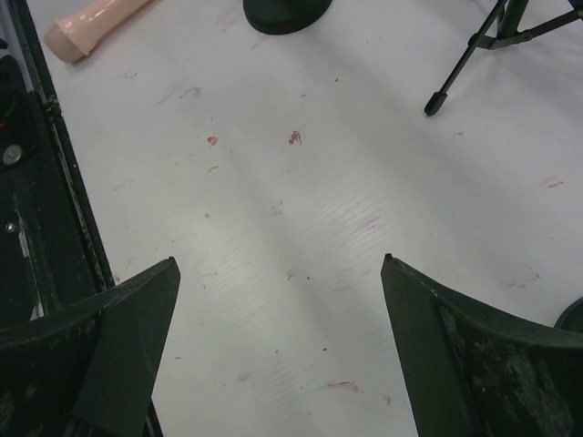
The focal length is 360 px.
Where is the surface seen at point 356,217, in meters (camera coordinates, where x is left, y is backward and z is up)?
(-0.056, -0.320, 0.003)

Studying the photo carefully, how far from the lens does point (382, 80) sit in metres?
0.357

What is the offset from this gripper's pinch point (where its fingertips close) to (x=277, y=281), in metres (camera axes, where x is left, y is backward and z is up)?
(0.009, -0.170, -0.035)

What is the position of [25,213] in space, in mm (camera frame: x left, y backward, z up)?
(320, -421, 8)

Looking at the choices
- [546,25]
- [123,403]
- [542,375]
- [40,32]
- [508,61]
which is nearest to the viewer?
[542,375]

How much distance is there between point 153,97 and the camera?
430 mm

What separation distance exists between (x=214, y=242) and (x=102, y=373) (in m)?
0.259

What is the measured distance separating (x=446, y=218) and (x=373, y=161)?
83mm

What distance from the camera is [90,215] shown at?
1.319ft

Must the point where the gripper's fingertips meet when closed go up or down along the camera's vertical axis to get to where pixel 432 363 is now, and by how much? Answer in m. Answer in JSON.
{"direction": "down", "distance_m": 0.019}

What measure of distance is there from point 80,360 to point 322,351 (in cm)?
23.4

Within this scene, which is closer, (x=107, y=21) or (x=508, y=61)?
(x=508, y=61)

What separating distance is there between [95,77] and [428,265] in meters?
0.471

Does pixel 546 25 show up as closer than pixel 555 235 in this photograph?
No

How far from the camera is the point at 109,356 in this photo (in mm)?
93

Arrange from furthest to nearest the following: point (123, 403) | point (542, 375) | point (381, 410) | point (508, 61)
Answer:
point (508, 61) > point (381, 410) > point (123, 403) > point (542, 375)

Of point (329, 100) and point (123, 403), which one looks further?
point (329, 100)

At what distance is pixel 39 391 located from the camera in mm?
68

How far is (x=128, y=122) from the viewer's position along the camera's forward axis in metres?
0.427

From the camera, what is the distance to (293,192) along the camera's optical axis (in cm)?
34.3

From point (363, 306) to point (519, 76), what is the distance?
25.3 cm

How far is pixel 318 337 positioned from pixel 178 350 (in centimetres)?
12.9

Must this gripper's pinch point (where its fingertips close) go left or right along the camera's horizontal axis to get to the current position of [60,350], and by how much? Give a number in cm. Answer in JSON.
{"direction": "left", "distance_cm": 4.3}

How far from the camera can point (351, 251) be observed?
0.311 m

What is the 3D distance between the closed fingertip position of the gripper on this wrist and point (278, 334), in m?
0.174

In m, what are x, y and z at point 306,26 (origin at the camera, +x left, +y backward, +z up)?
(-0.014, -0.404, 0.220)

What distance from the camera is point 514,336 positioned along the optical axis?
0.068m
